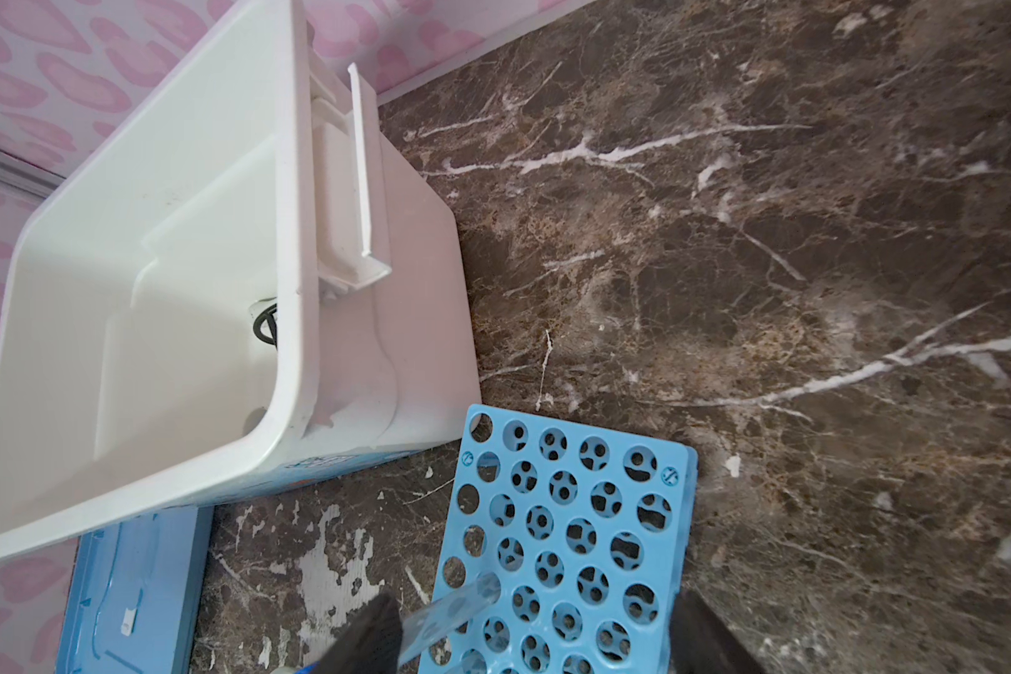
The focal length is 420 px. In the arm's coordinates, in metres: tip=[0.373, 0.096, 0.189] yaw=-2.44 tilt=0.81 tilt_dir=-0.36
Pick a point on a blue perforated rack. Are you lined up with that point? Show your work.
Blue perforated rack: pixel (570, 509)
Going straight down, the gripper lands at: (641, 542)
Offset right in the image ≈ -0.034 m
Offset up in the image ≈ 0.013 m
Image right, in the arm's axes = (cos(yaw), sin(yaw)) = (cos(-2.44), sin(-2.44)) = (-0.764, -0.645)
Image up, in the arm's axes = (-sin(yaw), cos(yaw)) = (0.645, -0.764)
Move = offset right × image right + offset up × image up = -0.034 × (-0.764, -0.645) + 0.013 × (0.645, -0.764) = (0.034, 0.012) m
Target = tip + move = (0.373, 0.096) + (0.034, 0.012) = (0.407, 0.108) m
Length of the move = √(0.034² + 0.012²) = 0.036 m
Lined up (within 0.02 m)? 0.036 ≥ 0.02, so no
